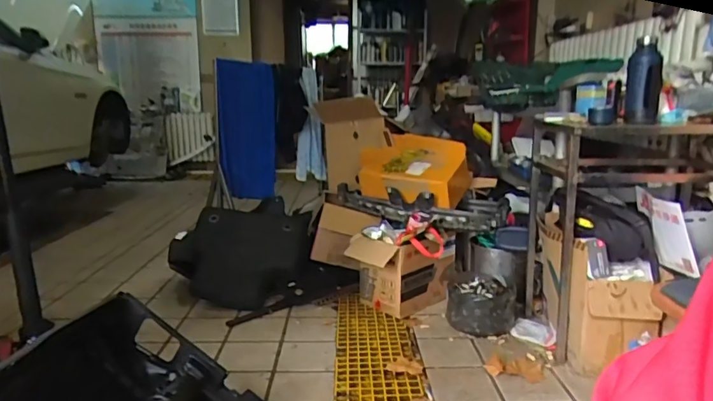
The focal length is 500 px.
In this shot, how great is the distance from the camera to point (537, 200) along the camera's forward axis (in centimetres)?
210.9

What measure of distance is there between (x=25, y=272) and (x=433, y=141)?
171.3 centimetres

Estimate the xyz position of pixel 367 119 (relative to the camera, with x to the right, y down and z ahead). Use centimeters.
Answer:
(6.3, -45.4, 280.3)

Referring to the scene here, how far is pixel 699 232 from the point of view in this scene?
1.63 meters

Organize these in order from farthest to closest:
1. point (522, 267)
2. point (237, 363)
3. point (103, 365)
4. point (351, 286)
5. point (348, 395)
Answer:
point (351, 286) → point (522, 267) → point (237, 363) → point (348, 395) → point (103, 365)

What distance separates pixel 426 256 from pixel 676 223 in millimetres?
909

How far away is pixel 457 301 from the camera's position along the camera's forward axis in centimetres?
195.9

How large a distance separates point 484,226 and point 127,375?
1.44m

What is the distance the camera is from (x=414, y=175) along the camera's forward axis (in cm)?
232.9

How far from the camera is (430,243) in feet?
6.91

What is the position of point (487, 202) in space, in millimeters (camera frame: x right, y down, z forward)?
(623, 11, 2371)

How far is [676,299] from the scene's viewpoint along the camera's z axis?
4.134ft

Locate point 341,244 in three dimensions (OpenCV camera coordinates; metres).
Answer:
(-0.074, 0.215, 2.449)

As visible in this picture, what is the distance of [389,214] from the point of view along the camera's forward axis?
232.5 centimetres

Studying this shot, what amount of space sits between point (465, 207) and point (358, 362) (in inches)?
35.18

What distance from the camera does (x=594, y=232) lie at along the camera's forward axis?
5.248 feet

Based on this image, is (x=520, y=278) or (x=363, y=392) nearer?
(x=363, y=392)

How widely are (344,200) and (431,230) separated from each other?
1.856 feet

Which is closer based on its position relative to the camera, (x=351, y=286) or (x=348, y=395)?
(x=348, y=395)

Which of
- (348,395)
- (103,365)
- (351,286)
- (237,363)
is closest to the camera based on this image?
(103,365)

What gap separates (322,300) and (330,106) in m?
1.04

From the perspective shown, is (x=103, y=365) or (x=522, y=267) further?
(x=522, y=267)

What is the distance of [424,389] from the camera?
1.59 m
